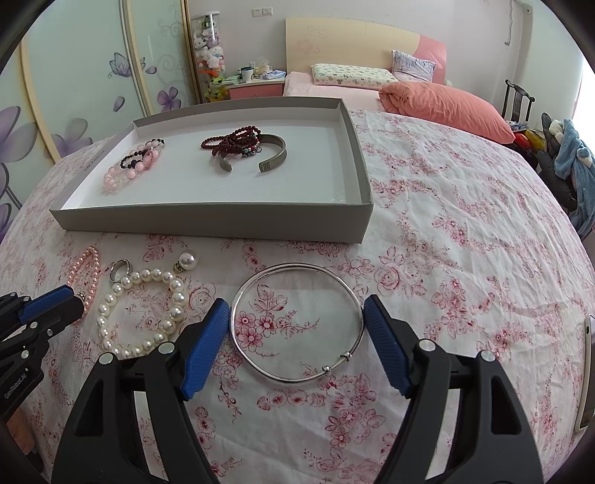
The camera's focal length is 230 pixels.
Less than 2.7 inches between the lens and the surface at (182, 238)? No
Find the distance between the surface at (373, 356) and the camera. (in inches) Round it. 4
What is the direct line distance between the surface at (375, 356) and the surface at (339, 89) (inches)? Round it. 64
